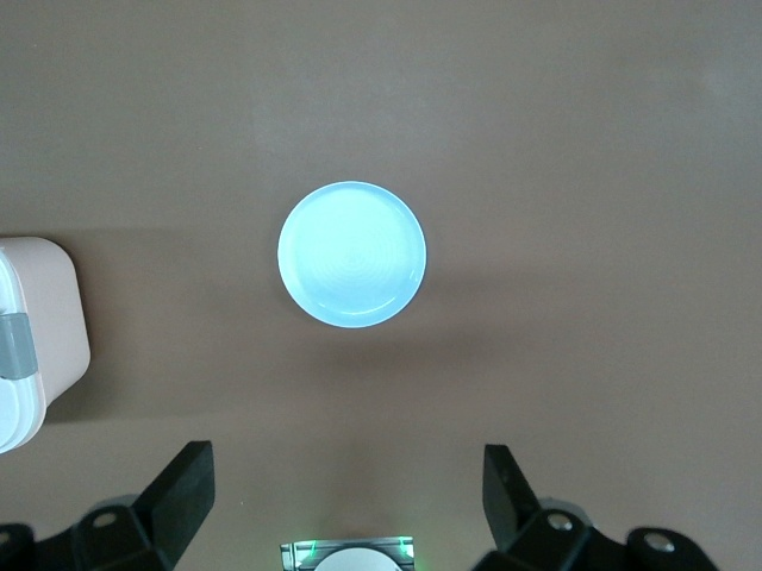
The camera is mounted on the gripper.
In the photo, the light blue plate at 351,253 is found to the left of the gripper.
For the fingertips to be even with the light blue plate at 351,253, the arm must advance 432 mm.
